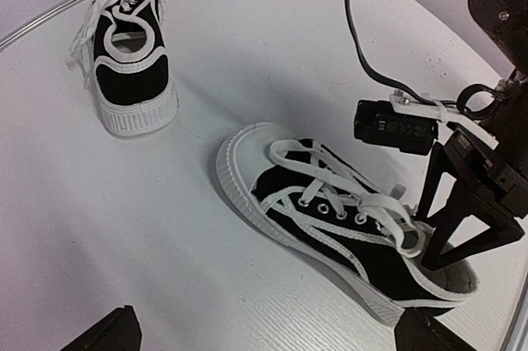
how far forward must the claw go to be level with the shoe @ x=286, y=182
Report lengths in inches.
~6.1 inches
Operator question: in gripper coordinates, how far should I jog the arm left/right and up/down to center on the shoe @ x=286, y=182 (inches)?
right by 0.4 inches, then down by 1.1 inches
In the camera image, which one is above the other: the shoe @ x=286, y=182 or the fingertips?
the shoe @ x=286, y=182
